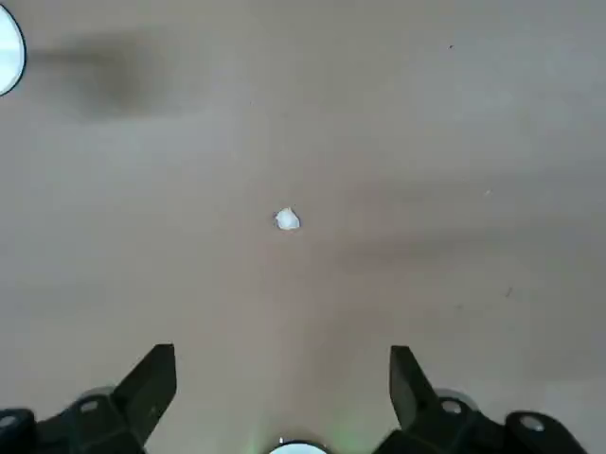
1. Forward distance along the gripper's axis, fingertips to the small white scrap at pixel (x=287, y=221), in millimetres?
417
2. If the jaws kept going straight ahead, would they pass within 50 mm of the small white scrap at pixel (x=287, y=221)? True or false?
true
